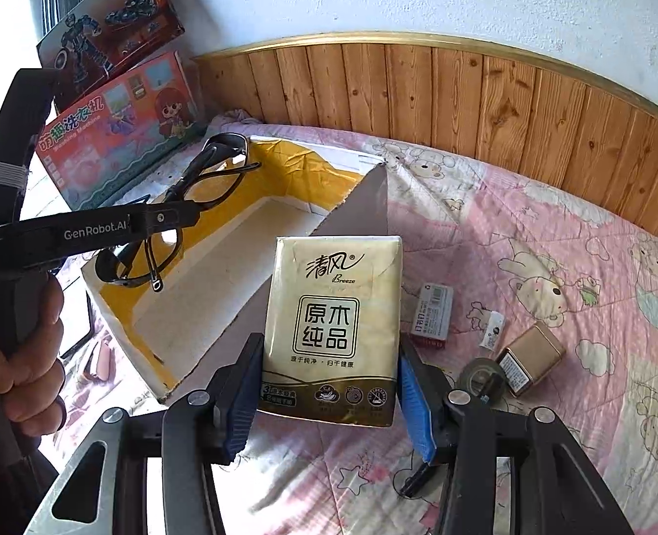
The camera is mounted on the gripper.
Input: Does the camera see the spot at <170, 215> at a greater distance than the spot at <267, 130>?
[A] No
[B] Yes
Output: A
Input: Which one is more distant from the lens: the spot at <329, 296> or the spot at <237, 196>?
[A] the spot at <237, 196>
[B] the spot at <329, 296>
Output: A
Input: Which one's further back, the spot at <356, 243> or the spot at <443, 306>?
[A] the spot at <356, 243>
[B] the spot at <443, 306>
Output: B
